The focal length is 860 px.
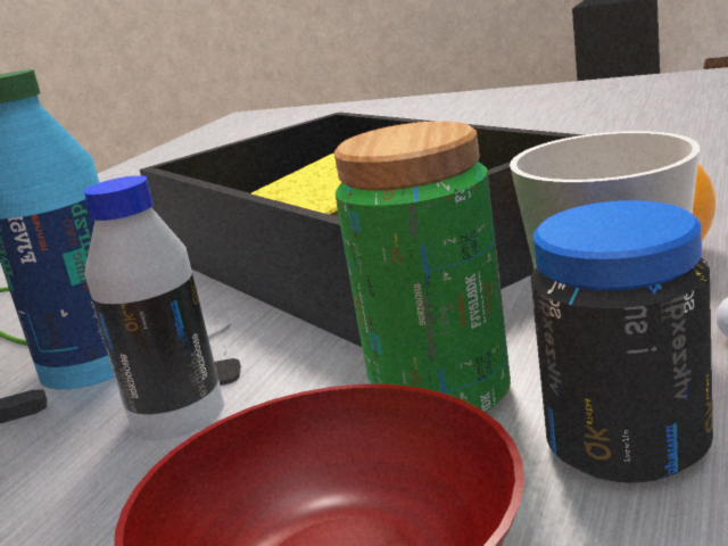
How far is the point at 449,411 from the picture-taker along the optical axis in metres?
0.344

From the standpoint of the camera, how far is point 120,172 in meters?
1.082

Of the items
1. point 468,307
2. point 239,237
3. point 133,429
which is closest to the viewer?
point 468,307

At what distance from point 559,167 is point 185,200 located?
0.304 meters

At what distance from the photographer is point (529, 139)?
23.73 inches

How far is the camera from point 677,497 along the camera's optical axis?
33.0cm

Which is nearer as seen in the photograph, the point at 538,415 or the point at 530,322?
the point at 538,415

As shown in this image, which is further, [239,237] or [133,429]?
[239,237]

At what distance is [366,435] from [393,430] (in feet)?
0.039

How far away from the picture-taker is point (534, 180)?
0.390 metres

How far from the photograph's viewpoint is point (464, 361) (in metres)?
0.387

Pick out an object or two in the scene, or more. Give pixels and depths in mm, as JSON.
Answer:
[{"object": "jar", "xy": [424, 259], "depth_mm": 368}, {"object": "bottle", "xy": [48, 238], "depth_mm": 476}]

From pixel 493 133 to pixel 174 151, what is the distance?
62.9 cm

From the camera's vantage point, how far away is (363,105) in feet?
4.115

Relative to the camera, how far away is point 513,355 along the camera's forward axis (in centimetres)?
45.9

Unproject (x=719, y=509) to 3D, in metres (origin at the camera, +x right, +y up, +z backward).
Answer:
(0.132, -0.088, -0.320)

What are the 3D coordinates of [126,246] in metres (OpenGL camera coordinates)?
(-0.111, 0.013, -0.405)

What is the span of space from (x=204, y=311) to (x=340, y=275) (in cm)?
14.2
